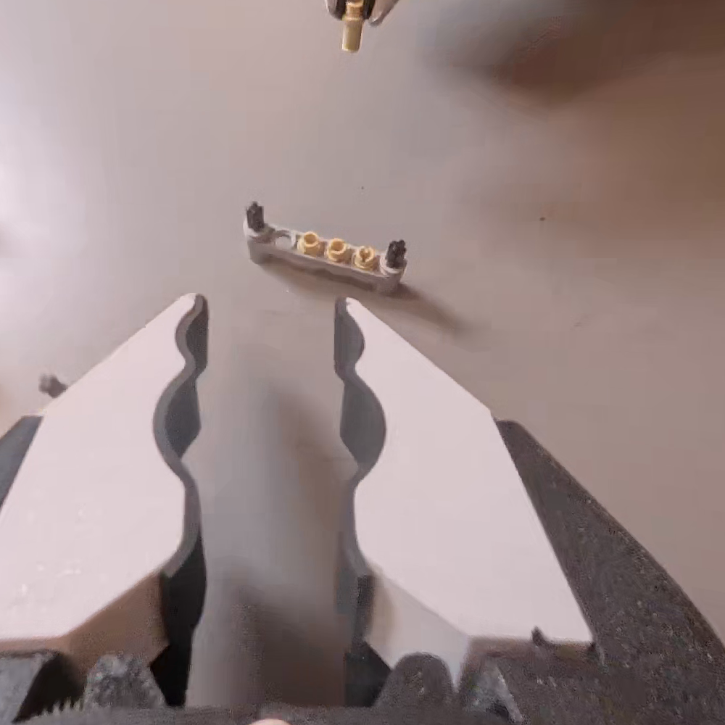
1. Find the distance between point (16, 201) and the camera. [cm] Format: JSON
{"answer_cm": 17.3}
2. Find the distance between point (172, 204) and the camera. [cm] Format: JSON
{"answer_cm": 18.0}
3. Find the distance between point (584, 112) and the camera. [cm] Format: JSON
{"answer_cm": 21.0}
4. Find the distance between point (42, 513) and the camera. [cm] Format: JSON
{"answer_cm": 7.2}
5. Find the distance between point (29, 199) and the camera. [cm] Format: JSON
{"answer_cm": 17.5}
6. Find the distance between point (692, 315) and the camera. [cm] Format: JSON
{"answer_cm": 19.0}
